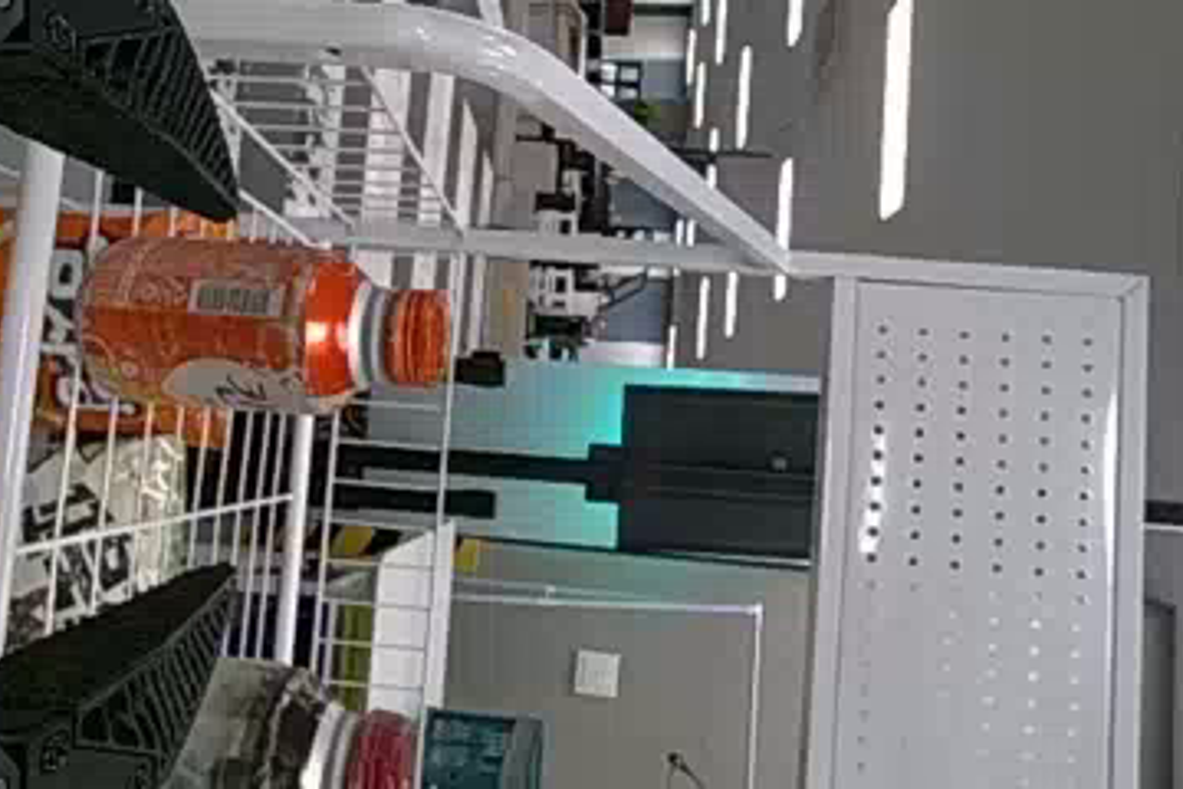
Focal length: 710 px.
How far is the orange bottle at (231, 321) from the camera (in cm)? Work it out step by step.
Physical size ≈ 13.1 cm
Edge pixels: (79, 316), (447, 329)
Size in pixels = √((447 − 79)² + (329 − 316)²) = 368 px
Distance = focal length × physical size / size in pixels = 710 × 13.1 / 368 = 25.3 cm
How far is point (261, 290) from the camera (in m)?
0.25
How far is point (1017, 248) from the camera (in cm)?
270.1
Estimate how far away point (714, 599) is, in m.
2.00
